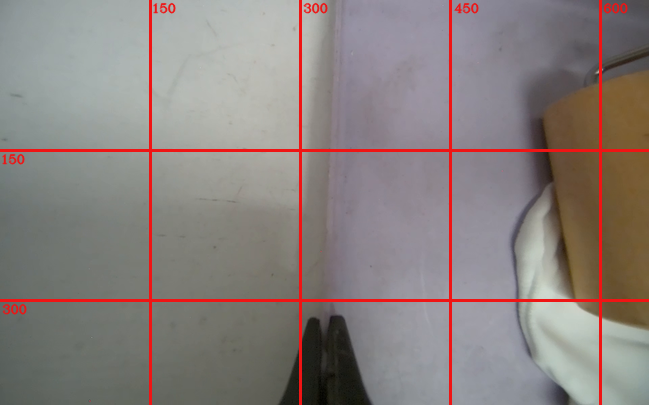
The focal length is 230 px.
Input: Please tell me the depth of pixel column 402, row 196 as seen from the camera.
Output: Depth: 10.4 centimeters.
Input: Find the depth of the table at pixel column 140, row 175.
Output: Roughly 9.3 centimeters.
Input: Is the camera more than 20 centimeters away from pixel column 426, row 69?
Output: no
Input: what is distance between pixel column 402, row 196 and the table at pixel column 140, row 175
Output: About 11.2 centimeters apart.
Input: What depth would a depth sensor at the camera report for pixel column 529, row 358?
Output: That's 10.5 centimeters.
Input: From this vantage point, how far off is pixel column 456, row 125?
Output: About 11.0 centimeters.
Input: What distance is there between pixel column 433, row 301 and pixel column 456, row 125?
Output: Straight line: 7.8 centimeters.
